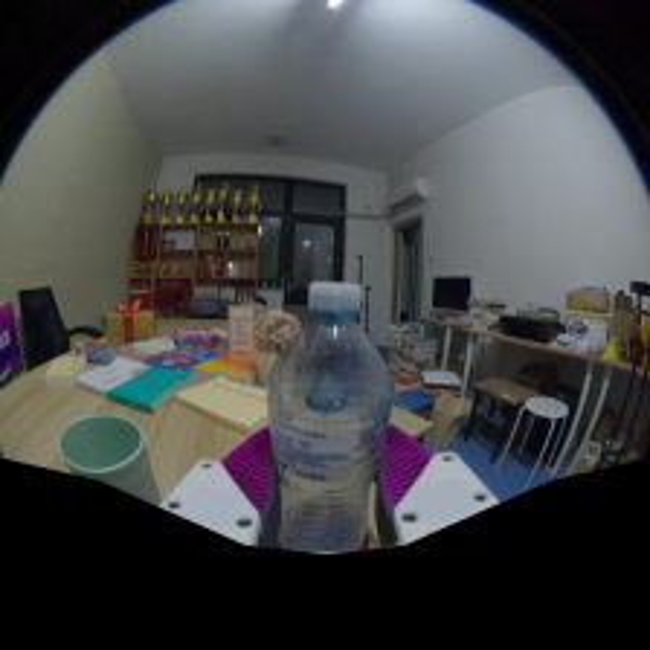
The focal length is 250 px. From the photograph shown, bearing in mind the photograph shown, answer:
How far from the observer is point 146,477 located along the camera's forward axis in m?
0.116

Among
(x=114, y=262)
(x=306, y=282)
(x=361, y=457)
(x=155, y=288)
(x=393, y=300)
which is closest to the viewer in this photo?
(x=361, y=457)

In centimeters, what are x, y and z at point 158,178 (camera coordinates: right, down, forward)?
(-256.8, -221.2, 270.0)

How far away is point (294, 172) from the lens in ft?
11.091

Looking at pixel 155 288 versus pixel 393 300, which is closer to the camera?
pixel 155 288

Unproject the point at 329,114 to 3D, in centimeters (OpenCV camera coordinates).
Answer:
(3.2, -246.5, 221.2)

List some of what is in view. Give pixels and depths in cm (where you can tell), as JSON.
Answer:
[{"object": "clear plastic water bottle", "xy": [329, 422]}, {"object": "pale green cup", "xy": [105, 448]}, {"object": "wooden table", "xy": [59, 407]}, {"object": "monitor", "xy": [451, 294], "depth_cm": 252.4}, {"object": "white stool", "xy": [546, 407]}]

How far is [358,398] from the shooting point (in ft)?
0.298

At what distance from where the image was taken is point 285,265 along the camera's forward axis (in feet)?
11.798

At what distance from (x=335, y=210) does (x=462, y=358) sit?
2.834 meters

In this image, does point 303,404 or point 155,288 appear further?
point 155,288

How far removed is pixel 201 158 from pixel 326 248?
2.504 m

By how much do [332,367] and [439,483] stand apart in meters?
0.063

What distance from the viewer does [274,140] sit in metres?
2.789

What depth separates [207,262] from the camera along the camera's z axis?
2.902m

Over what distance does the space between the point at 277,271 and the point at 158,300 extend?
174.8 centimetres

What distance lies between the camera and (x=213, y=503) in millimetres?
64

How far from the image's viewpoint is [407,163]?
3236 mm
